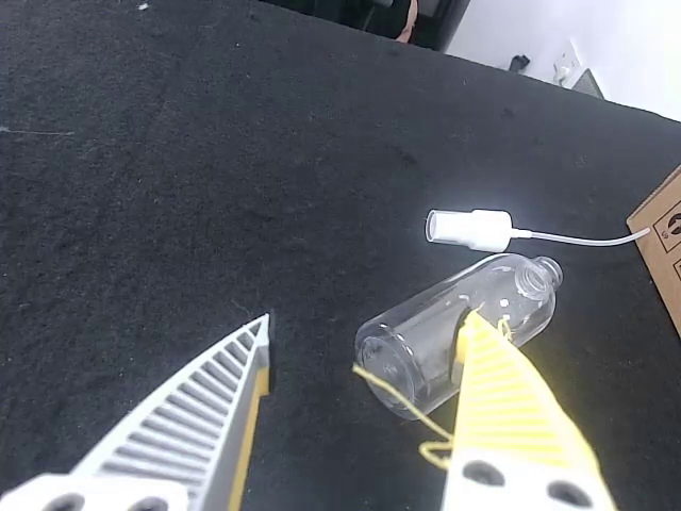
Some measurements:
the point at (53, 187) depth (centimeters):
22.9
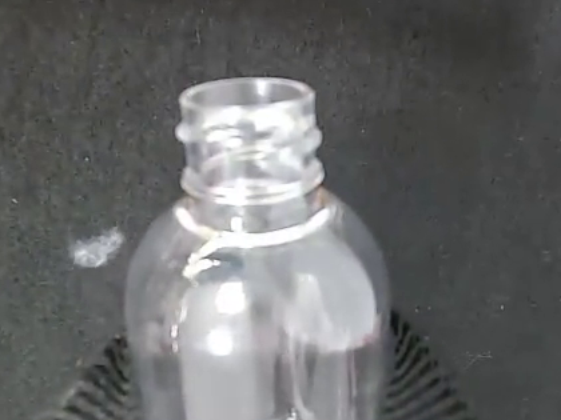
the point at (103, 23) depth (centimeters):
17.3
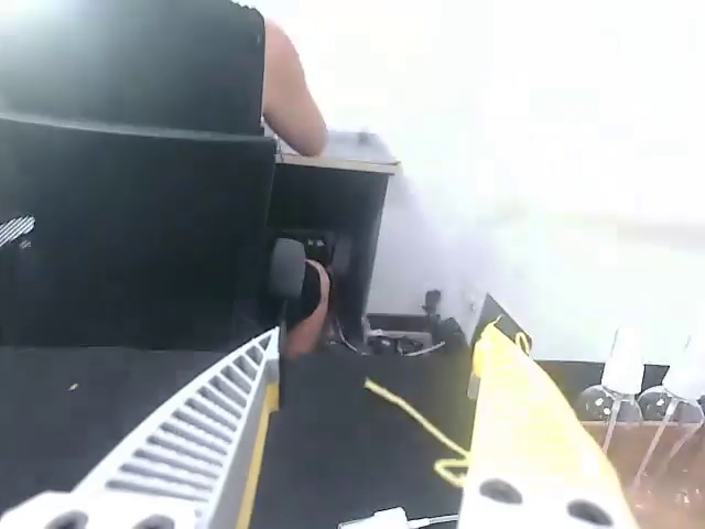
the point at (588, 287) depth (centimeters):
111.7
